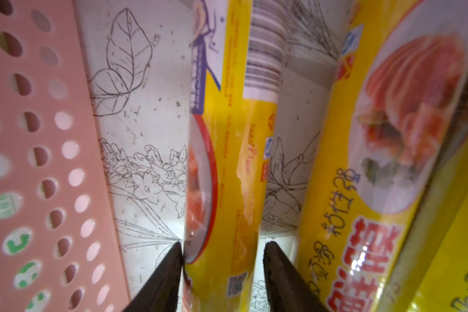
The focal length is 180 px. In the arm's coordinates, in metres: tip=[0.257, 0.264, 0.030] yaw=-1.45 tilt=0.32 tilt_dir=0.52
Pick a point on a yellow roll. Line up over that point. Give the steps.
Yellow roll: at (222, 162)
Spot straight below the gripper: (225, 253)
Offset right in the image ≈ 0.000 m
Offset up in the image ≈ 0.051 m
Image right, in the arm's axes = (cos(yaw), sin(yaw)) = (cos(-1.45), sin(-1.45)) = (0.121, -0.993)
Image up, in the arm's axes = (-sin(yaw), cos(yaw)) = (0.993, 0.121)
Move = offset right × image right + offset up × image up = 0.000 × (0.121, -0.993) + 0.051 × (0.993, 0.121) = (0.051, 0.006) m
Goal = tip + move = (0.257, 0.264) + (0.051, 0.006) = (0.308, 0.270) m
Distance to move = √(0.051² + 0.006²) = 0.051 m
Lined up before moving (within 0.02 m)? 0.051 ≥ 0.02, so no
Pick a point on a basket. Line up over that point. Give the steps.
Basket: at (80, 102)
Spot straight below the gripper: (225, 253)
Offset right in the image ≈ -0.088 m
Offset up in the image ≈ 0.075 m
Image right, in the arm's axes = (cos(yaw), sin(yaw)) = (cos(-1.45), sin(-1.45)) = (0.121, -0.993)
Image up, in the arm's axes = (-sin(yaw), cos(yaw)) = (0.993, 0.121)
Move = offset right × image right + offset up × image up = -0.088 × (0.121, -0.993) + 0.075 × (0.993, 0.121) = (0.064, 0.096) m
Goal = tip + move = (0.257, 0.264) + (0.064, 0.096) = (0.321, 0.360) m
Distance to move = √(0.064² + 0.096²) = 0.115 m
Lined up before moving (within 0.02 m)? 0.115 ≥ 0.02, so no
